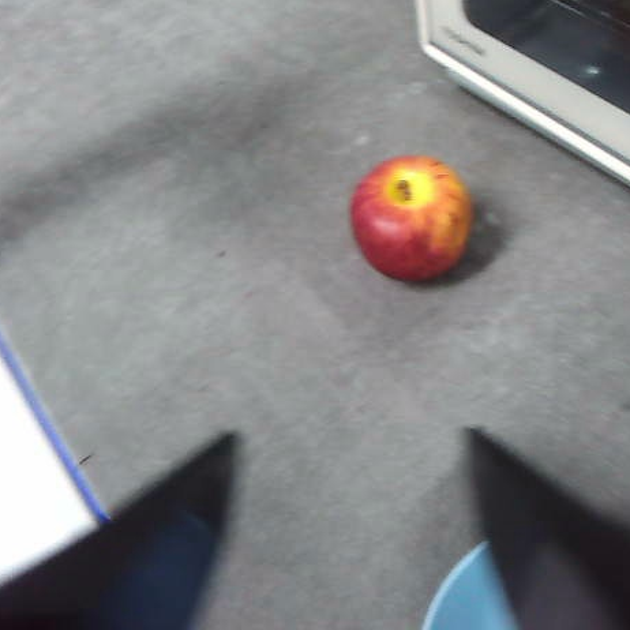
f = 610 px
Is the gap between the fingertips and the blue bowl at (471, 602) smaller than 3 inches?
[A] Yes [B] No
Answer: [B] No
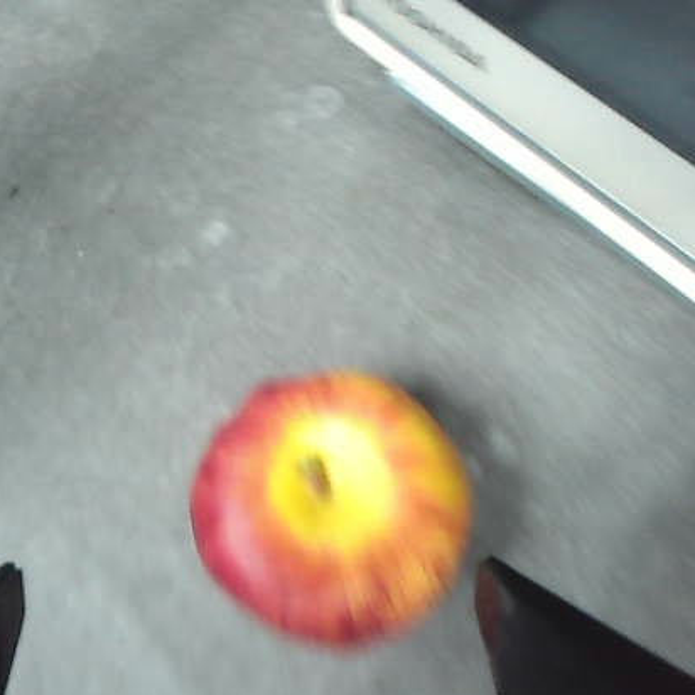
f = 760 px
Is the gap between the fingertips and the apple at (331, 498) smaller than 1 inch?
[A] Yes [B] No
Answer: [B] No
